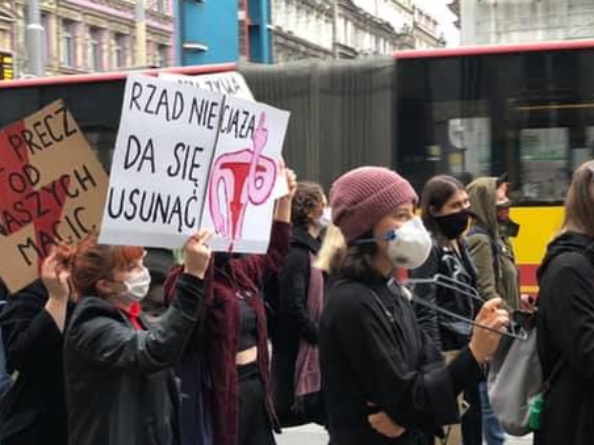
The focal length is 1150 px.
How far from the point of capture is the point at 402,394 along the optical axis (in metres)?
3.15

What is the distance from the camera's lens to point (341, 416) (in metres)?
3.28

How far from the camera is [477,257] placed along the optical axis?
22.1 feet

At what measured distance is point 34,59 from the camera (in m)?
22.2

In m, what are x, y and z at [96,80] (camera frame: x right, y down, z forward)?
(-2.41, -1.71, 13.77)

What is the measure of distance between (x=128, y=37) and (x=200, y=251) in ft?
156

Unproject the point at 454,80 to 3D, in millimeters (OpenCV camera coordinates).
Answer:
(1763, -1595, 12991)

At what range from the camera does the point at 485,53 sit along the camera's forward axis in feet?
42.3

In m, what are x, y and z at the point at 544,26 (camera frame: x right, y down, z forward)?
(7.76, -6.14, 36.32)

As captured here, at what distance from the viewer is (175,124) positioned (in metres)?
3.91

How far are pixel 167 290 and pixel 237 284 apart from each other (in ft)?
1.12

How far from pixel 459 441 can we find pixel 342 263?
1626mm

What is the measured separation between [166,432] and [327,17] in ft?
239

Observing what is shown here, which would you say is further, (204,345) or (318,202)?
(318,202)

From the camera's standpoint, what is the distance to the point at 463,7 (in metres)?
37.0

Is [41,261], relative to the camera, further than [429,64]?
No

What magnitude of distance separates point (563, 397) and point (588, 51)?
30.8 ft

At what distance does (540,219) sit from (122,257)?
922 cm

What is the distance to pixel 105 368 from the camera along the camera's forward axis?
350cm

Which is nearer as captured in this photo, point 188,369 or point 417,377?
point 417,377

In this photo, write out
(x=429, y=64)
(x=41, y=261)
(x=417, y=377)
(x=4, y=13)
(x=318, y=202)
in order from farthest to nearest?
(x=4, y=13), (x=429, y=64), (x=318, y=202), (x=41, y=261), (x=417, y=377)

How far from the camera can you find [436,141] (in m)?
13.0

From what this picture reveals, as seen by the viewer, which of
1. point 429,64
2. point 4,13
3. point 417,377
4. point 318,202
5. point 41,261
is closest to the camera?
point 417,377
